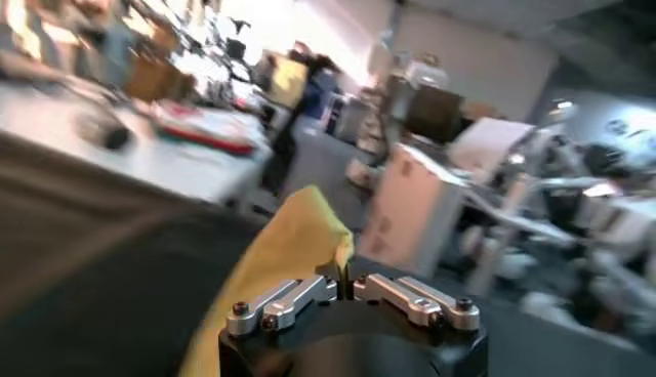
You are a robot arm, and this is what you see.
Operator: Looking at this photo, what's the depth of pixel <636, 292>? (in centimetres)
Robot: The depth is 156.7 cm.
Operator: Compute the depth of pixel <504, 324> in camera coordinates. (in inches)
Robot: Pixel <504, 324> sits about 24.1 in away.
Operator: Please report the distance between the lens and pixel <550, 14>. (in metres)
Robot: The camera is 5.889 m from pixel <550, 14>.
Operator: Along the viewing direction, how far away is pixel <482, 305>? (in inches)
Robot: Roughly 25.5 in.
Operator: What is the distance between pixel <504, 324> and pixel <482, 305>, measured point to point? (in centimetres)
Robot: approx 4.9 cm
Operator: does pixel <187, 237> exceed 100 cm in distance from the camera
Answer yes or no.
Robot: No.
